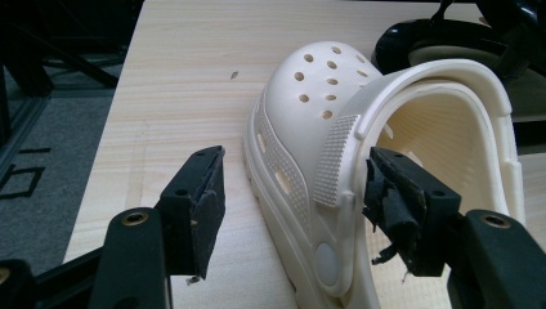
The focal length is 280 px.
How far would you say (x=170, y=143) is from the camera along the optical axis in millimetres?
221

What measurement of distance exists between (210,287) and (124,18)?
146.7 centimetres

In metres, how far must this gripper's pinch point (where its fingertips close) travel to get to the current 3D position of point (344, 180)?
0.024

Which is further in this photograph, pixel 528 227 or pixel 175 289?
pixel 528 227

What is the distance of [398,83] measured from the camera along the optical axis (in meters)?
0.096

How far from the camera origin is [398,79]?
0.317 ft

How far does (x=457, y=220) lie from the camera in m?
0.069

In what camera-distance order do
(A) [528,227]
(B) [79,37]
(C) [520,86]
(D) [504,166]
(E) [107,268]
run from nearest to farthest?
(E) [107,268] < (D) [504,166] < (A) [528,227] < (C) [520,86] < (B) [79,37]

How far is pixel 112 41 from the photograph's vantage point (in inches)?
51.73

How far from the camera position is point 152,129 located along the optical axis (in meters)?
0.230

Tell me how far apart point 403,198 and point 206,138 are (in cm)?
17.7

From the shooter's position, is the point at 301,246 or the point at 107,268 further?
the point at 301,246

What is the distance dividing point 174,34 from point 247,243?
282 millimetres

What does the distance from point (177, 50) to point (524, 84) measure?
1.338 feet

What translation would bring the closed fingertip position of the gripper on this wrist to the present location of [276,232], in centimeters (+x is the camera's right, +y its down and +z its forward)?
(-0.8, 3.8, 5.2)

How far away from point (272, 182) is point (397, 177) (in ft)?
0.299

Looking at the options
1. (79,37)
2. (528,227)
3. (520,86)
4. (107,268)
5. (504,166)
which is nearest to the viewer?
(107,268)

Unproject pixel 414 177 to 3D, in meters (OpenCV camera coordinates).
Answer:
(0.039, 0.006, 0.078)

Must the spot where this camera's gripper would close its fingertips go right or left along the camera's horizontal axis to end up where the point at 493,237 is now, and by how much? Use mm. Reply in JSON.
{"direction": "right", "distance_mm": 37}

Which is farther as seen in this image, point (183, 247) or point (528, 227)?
point (528, 227)

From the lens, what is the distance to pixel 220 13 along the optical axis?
0.387m

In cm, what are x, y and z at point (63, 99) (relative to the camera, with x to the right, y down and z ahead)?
(-90.5, -23.8, 119.8)

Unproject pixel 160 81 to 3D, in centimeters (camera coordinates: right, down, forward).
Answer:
(-11.1, -7.2, 27.3)

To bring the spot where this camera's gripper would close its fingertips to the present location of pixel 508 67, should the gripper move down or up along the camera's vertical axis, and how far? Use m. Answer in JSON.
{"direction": "up", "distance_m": 0.063}

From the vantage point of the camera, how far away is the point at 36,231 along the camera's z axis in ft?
2.729

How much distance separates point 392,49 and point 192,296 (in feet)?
1.058

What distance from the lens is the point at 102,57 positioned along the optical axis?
1335 mm
